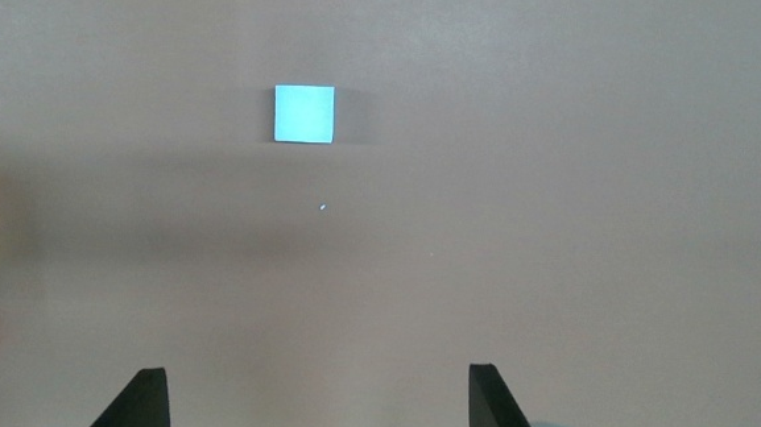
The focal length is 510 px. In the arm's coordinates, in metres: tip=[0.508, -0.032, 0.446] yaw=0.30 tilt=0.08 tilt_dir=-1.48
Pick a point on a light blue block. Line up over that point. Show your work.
Light blue block: pixel (304, 107)
Where the gripper would land: (345, 167)
Gap right in the picture ≈ -0.040 m
Gap up in the picture ≈ 0.072 m
Picture right, in the arm's axes = (cos(yaw), sin(yaw)) = (cos(0.30), sin(0.30)) = (0.955, 0.296)
Picture up, in the arm's axes = (-sin(yaw), cos(yaw)) = (-0.296, 0.955)
Move = gap right * picture right + gap up * picture up = -0.040 * (0.955, 0.296) + 0.072 * (-0.296, 0.955) = (-0.060, 0.057) m
Target = tip + move = (0.508, -0.032) + (-0.060, 0.057) = (0.448, 0.025) m
Length of the move = sqrt((-0.060)^2 + 0.057^2) = 0.083 m
Lined up to begin with (within 0.02 m)? 0.083 >= 0.02, so no
